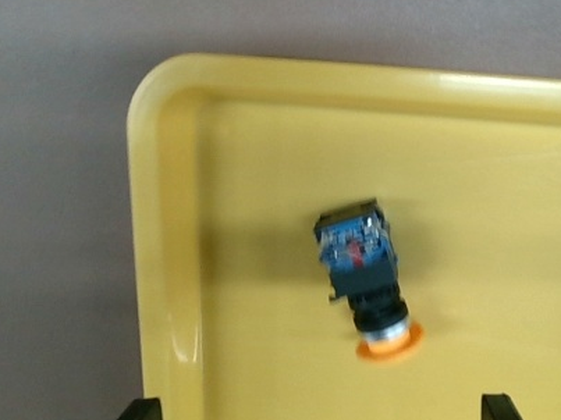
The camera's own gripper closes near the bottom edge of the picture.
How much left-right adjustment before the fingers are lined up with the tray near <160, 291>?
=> Left: 9.3 cm.
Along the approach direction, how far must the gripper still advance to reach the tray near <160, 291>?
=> Roughly 12.4 cm.
